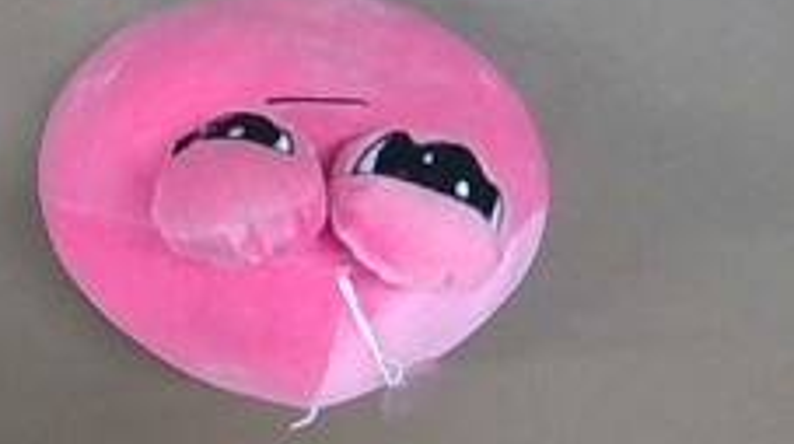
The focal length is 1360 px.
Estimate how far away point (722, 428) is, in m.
0.599
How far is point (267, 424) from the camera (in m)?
0.601
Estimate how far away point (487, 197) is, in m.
0.417
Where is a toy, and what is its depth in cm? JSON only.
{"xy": [295, 183], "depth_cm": 38.9}
